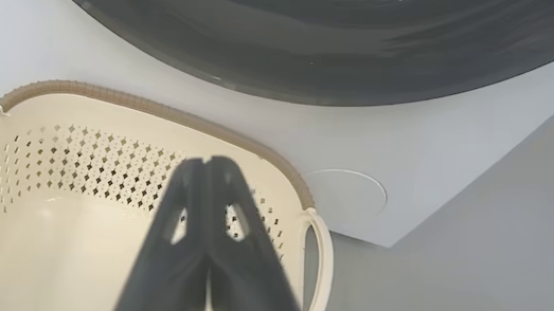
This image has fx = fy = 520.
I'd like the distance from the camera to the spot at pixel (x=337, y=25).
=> 33.5 cm
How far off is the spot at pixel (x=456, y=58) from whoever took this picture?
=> 34.0 cm
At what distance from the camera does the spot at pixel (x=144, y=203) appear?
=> 51.4 cm
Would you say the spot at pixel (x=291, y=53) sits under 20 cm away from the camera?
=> Nope
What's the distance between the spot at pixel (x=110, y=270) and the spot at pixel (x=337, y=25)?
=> 30.3 cm
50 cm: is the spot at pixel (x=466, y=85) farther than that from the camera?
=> Nope
